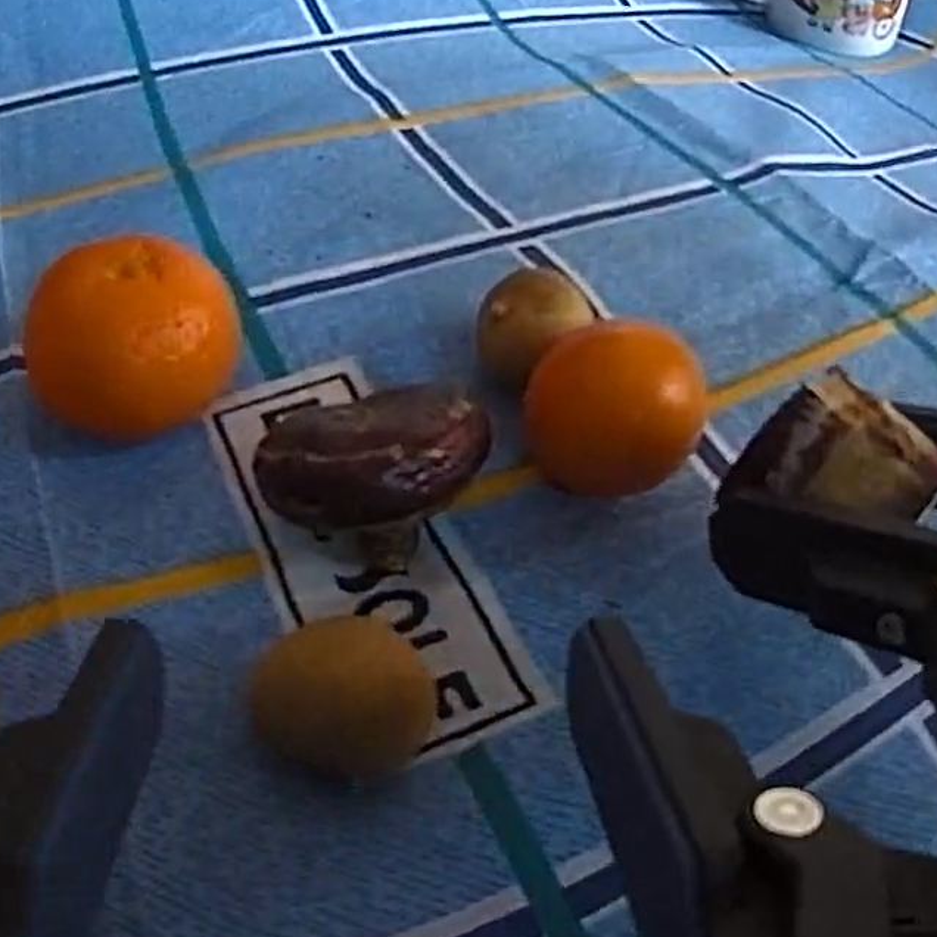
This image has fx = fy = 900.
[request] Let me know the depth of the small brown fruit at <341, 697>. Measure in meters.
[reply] Roughly 0.124 m from the viewpoint.
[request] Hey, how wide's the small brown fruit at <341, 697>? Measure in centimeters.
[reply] About 2.8 cm, judging by the image.
